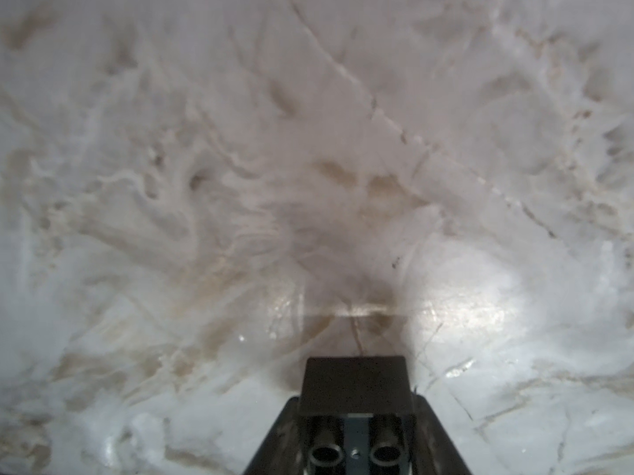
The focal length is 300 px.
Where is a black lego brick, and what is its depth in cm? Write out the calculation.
Pixel: (356, 382)
Opposite edges: (302, 387), (409, 385)
Apparent span = √((409 - 302)² + (387 - 385)²) = 107 px
Actual span ≈ 3.0 cm
Depth = focal length × actual span / apparent span = 300 × 3.0 / 107 = 8.4 cm
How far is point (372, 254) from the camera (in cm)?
8.2
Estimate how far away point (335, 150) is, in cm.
7.0
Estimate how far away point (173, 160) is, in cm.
7.1
